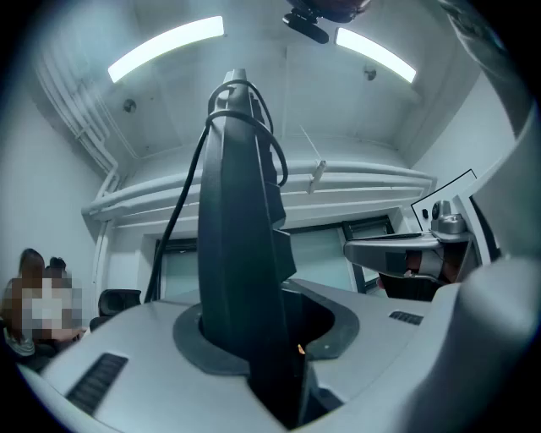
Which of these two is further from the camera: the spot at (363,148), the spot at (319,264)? the spot at (363,148)
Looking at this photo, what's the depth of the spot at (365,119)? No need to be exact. 150 cm
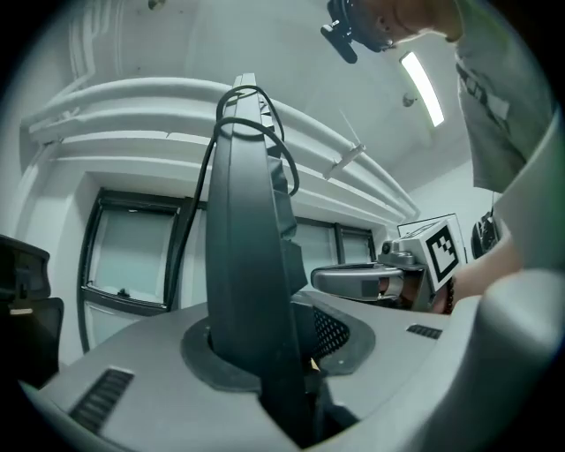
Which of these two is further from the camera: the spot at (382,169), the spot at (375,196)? the spot at (375,196)
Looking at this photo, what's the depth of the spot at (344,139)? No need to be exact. 77 cm
